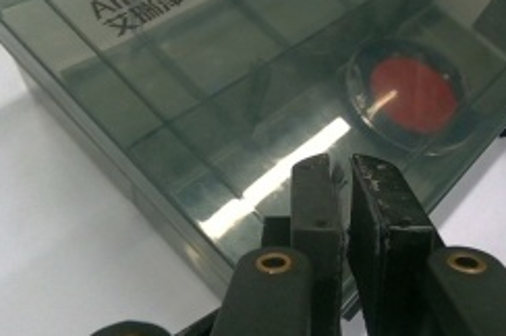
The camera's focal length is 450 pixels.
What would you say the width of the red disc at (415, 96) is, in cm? 3.9 centimeters
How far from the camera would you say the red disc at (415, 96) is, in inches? 7.6 inches
